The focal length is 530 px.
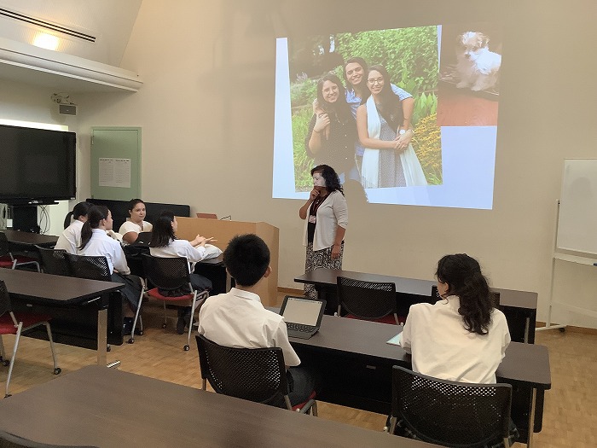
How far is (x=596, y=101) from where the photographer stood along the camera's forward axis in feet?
16.5

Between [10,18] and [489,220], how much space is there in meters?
5.85

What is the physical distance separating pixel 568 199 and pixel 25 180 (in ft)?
21.4

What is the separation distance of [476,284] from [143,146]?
634 centimetres

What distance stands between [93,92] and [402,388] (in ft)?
23.9

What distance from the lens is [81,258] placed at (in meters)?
4.22

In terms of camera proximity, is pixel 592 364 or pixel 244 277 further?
pixel 592 364

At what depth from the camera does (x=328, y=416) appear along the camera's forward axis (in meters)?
3.22

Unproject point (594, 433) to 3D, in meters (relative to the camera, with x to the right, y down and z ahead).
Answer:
(1.73, 1.23, 3.10)

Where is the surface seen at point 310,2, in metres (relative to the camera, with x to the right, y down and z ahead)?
(0.15, -2.64, 6.30)

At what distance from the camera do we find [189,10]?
7.07m

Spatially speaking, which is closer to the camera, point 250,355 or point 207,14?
point 250,355

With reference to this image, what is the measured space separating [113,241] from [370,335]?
108 inches

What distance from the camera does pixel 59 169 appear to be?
7.57 m

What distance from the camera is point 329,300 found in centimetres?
407

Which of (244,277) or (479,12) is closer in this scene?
(244,277)

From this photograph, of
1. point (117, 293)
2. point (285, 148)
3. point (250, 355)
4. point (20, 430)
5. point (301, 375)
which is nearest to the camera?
point (20, 430)

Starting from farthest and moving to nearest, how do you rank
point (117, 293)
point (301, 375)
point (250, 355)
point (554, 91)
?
point (554, 91), point (117, 293), point (301, 375), point (250, 355)

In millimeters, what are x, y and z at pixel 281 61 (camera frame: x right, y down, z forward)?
(-215, -2006, 6527)

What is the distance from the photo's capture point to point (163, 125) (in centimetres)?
735

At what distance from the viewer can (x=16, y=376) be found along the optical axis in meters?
3.64

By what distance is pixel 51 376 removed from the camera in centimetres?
368

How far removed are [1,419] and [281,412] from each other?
31.4 inches
